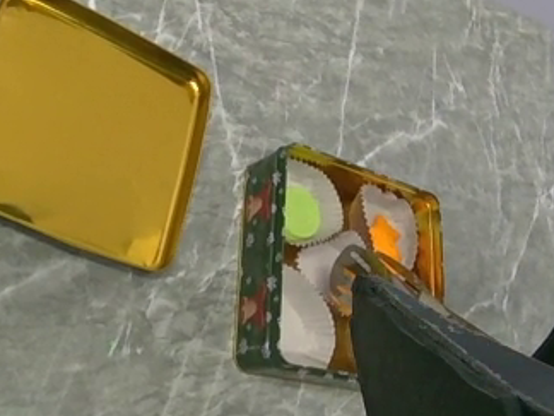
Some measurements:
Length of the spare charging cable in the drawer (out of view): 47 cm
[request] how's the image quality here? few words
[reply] Well lit, but low-res and slightly soft.
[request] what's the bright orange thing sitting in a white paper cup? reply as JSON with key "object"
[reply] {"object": "small orange star-shaped piece"}
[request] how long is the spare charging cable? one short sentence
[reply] The spare charging cable is 47 cm long.
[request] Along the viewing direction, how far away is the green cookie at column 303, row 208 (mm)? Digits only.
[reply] 554
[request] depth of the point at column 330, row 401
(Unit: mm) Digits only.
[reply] 543
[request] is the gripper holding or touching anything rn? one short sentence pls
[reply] It looks like it's reaching into the tin with a brown, fork-like tip near the paper cups, but I can't tell if it's gripping anything.
